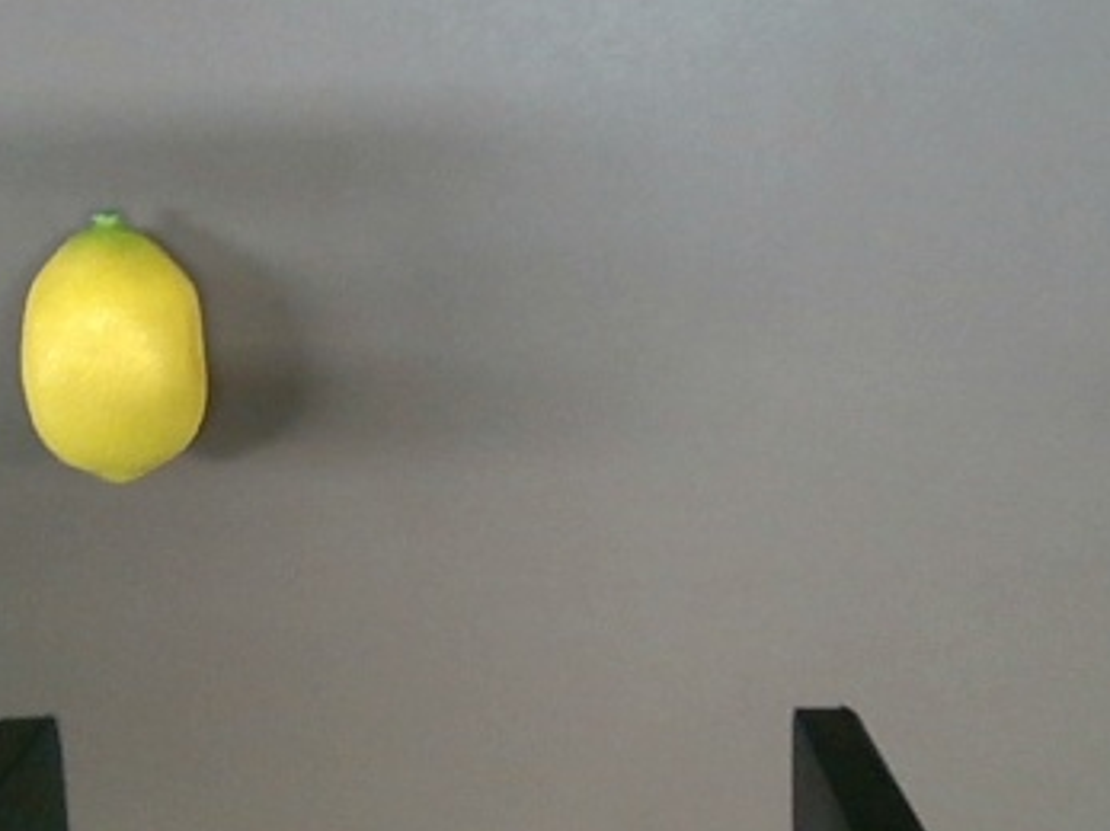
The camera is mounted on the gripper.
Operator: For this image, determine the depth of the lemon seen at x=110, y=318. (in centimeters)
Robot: 40.2 centimeters
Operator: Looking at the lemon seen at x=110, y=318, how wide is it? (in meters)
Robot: 0.059 meters
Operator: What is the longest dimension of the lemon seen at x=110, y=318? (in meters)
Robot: 0.091 meters
